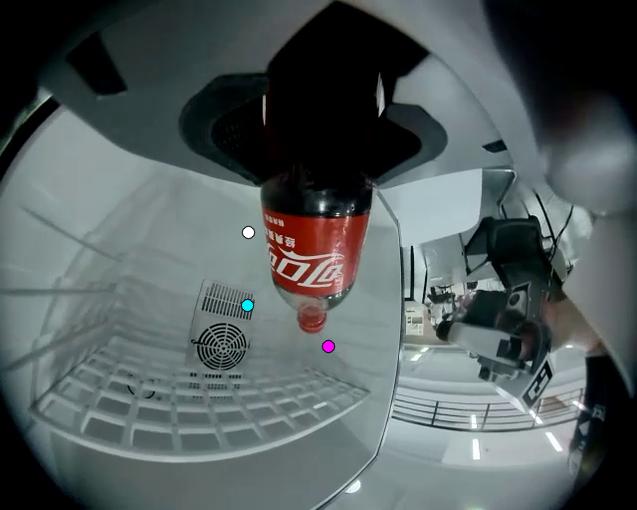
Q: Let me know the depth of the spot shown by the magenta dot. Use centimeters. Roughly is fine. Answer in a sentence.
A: It's roughly 27cm from the lens.
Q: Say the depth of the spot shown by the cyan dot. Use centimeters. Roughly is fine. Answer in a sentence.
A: I'd say 25cm.
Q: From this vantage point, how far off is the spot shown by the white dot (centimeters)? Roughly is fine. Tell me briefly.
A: 28cm.
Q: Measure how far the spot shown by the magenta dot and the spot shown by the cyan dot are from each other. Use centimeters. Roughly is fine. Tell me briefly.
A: Approximately 17cm.
